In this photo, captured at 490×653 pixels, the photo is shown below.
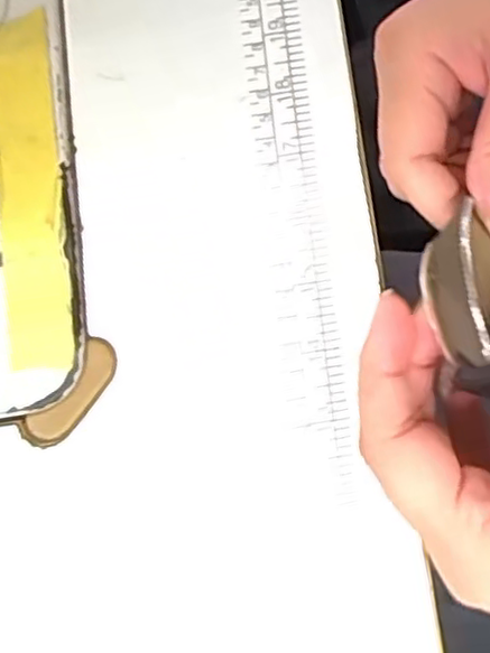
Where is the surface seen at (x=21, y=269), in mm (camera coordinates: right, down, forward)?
(-80, -24, 289)

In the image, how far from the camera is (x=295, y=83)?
0.28 meters

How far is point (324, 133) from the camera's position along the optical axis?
274 mm

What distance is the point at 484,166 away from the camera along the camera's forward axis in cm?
22.6

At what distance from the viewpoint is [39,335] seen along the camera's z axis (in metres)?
0.29

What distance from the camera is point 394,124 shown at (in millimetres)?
230

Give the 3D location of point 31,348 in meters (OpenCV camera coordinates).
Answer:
(-0.075, 0.006, 0.287)

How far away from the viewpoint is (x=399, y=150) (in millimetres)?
232

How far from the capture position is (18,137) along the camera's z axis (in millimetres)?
298

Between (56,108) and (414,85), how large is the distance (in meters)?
0.15

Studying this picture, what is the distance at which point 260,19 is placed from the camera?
0.28 metres

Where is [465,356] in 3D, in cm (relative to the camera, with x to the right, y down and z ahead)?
(6.8, 0.9, 21.5)

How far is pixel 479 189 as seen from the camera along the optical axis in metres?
0.23
